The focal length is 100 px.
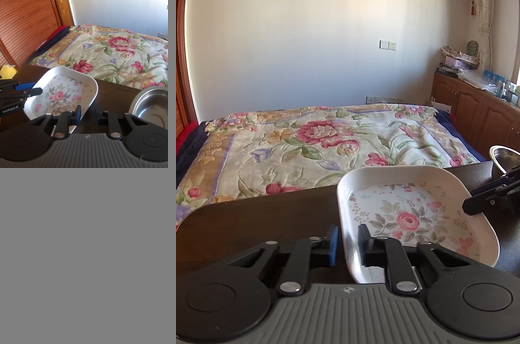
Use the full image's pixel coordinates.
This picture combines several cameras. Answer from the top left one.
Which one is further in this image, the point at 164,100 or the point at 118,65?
the point at 118,65

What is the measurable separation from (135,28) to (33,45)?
1.660m

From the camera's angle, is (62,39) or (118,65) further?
(62,39)

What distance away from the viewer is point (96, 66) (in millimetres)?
638

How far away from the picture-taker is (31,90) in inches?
7.57

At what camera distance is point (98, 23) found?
163.1cm

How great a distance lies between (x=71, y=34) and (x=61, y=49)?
0.989ft

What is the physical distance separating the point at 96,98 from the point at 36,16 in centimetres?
95.4

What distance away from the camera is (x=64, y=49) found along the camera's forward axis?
785 mm

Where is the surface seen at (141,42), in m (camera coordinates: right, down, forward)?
(0.550, -0.396, 0.737)

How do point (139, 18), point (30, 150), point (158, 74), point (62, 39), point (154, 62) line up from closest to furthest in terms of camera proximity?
1. point (30, 150)
2. point (158, 74)
3. point (154, 62)
4. point (62, 39)
5. point (139, 18)

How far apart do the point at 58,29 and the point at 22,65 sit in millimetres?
568

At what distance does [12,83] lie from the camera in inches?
7.08

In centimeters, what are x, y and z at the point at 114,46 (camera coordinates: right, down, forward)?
(25.5, -31.6, 74.0)

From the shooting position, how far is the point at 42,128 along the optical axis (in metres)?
0.060

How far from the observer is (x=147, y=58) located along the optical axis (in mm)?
605

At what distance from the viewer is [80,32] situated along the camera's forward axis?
962 millimetres

